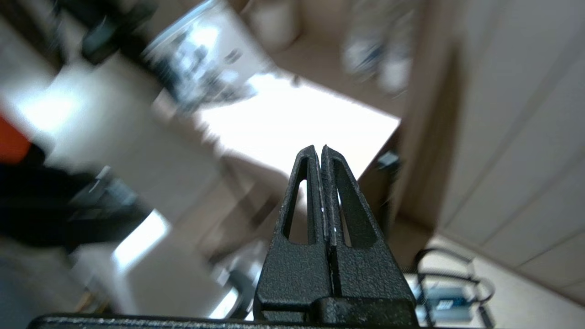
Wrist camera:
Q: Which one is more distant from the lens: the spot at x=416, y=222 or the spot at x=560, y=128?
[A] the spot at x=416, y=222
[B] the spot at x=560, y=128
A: A
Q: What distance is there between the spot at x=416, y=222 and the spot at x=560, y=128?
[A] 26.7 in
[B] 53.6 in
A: A
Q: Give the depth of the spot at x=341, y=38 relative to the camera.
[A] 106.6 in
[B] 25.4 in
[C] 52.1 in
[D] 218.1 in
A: B
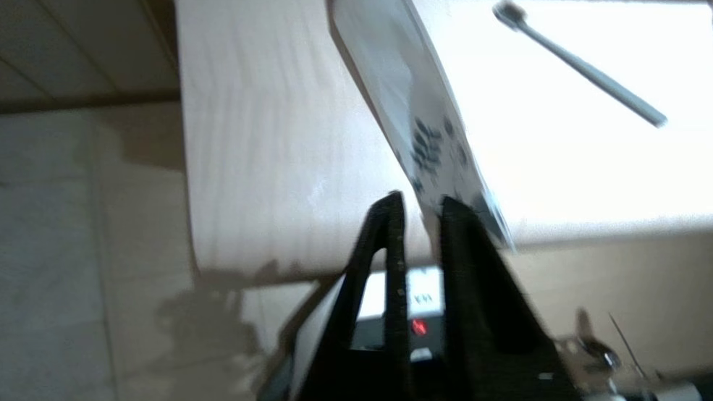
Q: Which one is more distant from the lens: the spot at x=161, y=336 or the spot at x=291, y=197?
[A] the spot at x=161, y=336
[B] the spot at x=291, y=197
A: A
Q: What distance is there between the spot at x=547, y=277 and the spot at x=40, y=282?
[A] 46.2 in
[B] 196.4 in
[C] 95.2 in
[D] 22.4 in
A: A
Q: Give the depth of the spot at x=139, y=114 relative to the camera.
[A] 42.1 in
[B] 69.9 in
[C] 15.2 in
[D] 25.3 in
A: A
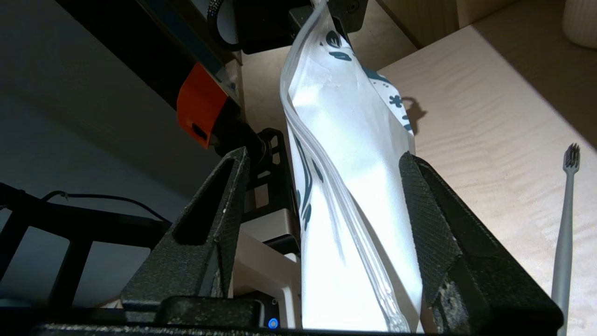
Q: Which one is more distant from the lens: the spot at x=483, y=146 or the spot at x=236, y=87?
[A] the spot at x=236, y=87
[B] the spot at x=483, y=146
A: A
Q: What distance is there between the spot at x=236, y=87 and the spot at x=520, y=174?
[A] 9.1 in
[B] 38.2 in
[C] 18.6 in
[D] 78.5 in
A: D
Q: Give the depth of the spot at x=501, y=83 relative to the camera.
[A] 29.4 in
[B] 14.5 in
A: B
